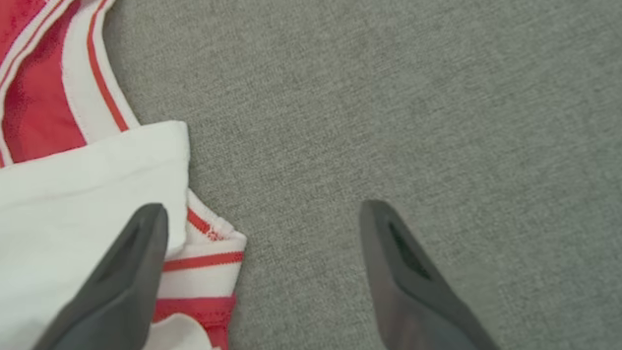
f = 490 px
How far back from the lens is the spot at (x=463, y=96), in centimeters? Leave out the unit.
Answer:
17.0
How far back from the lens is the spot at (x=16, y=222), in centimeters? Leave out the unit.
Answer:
16.8
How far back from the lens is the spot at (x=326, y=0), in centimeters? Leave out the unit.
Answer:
19.2
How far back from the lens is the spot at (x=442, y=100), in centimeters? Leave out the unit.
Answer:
17.0
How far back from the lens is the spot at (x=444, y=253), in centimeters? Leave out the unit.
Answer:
15.6
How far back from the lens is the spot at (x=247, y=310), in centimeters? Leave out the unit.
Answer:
16.0
